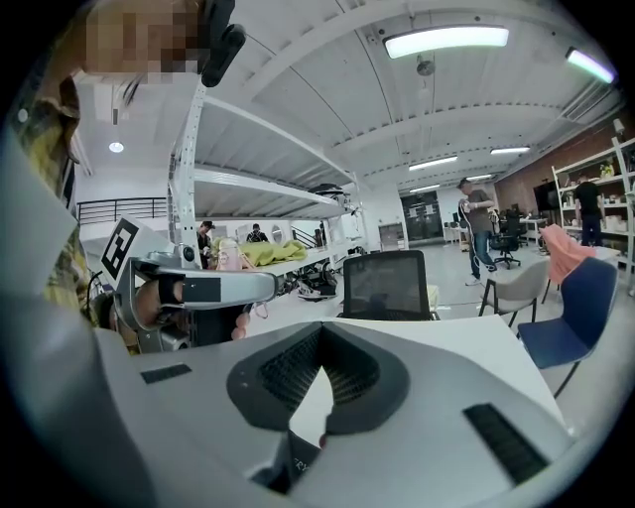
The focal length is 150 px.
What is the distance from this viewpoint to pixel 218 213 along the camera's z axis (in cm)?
103.6

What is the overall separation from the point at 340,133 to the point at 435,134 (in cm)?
211.6

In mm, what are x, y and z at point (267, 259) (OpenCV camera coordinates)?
(-300, 59, 817)

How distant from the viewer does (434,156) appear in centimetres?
321.2

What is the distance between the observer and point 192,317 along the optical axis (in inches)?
4.99

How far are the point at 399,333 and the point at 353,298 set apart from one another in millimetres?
446

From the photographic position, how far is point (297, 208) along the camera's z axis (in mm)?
1458

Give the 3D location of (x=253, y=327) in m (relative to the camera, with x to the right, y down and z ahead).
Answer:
(-0.378, 0.446, 0.747)

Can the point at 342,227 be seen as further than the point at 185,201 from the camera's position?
Yes

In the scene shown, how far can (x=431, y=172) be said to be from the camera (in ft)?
12.72

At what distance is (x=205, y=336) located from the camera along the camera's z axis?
0.437ft

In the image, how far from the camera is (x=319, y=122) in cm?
200.8

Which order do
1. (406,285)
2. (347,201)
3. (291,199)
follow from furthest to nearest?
1. (347,201)
2. (291,199)
3. (406,285)

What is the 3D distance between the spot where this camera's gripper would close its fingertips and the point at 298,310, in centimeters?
107.6

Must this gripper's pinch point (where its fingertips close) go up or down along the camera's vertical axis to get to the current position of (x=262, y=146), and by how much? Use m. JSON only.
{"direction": "up", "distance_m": 0.827}

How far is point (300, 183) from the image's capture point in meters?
1.84

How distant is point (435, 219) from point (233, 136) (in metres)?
5.47

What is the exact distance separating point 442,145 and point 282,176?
157.59 inches

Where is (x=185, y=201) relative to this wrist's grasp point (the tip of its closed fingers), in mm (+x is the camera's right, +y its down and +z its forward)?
(-468, -219, 299)

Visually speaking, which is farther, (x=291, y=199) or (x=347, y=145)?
(x=347, y=145)

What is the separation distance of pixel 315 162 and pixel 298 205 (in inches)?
18.99

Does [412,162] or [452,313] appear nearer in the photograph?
[452,313]

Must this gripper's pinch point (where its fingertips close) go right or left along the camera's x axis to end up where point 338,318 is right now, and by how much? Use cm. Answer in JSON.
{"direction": "right", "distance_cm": 9.1}

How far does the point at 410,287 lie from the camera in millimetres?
737

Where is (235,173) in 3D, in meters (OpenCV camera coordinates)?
(-0.791, -0.709, 1.201)

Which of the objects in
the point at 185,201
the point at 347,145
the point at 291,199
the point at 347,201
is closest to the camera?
the point at 185,201

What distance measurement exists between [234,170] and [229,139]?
44.1 centimetres
